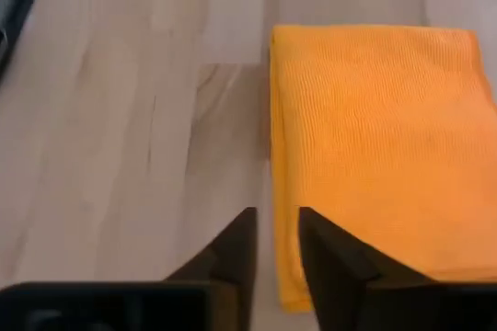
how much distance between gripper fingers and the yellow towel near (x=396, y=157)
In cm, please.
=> 10.9cm
